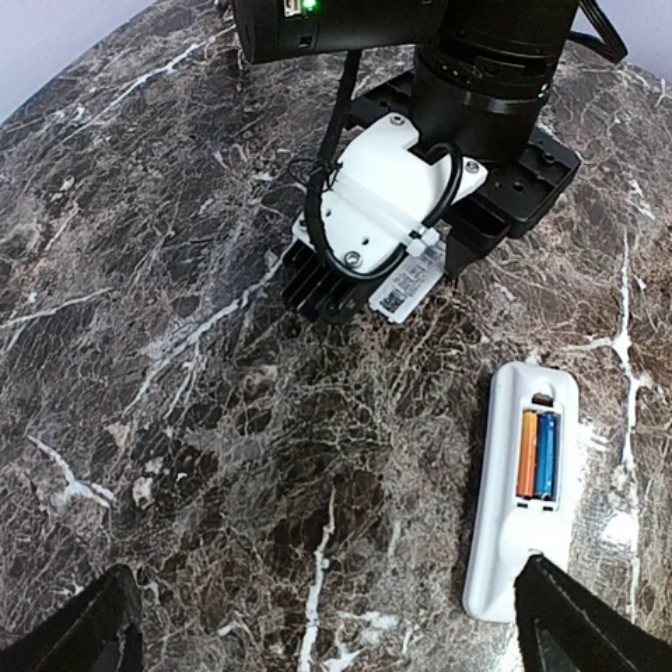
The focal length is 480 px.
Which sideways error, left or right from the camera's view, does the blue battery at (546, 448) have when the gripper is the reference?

right

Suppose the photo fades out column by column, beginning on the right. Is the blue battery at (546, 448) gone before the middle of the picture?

yes

